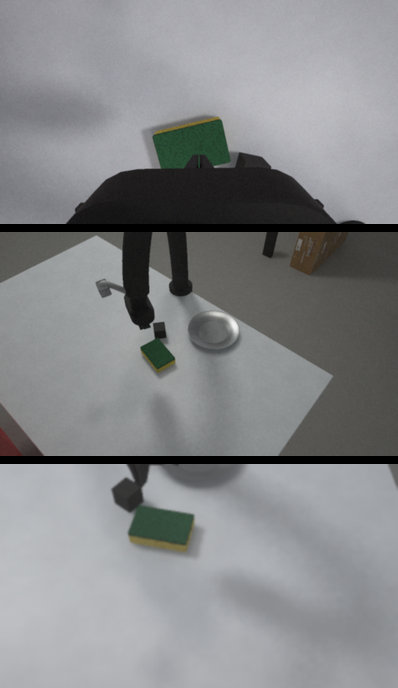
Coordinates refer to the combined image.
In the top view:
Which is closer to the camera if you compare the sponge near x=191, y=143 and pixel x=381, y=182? The sponge near x=191, y=143
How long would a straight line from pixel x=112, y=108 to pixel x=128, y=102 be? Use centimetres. Approx. 2.7 centimetres
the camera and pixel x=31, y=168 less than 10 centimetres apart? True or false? False
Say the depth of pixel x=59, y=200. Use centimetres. Approx. 32.0 centimetres
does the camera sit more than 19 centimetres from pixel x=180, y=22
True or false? True
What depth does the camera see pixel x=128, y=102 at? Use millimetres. Approx. 301 millimetres
